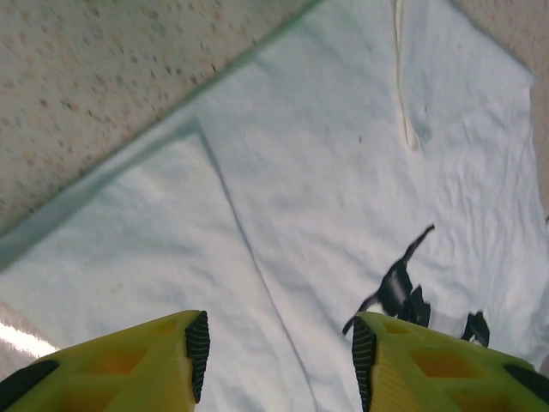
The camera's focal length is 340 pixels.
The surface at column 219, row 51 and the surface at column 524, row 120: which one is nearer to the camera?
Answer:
The surface at column 219, row 51
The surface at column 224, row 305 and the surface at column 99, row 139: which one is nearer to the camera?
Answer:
The surface at column 99, row 139
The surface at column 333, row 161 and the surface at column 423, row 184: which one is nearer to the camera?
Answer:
The surface at column 333, row 161
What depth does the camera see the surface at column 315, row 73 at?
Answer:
~19 centimeters
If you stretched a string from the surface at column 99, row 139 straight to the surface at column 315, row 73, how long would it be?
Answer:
~12 centimeters
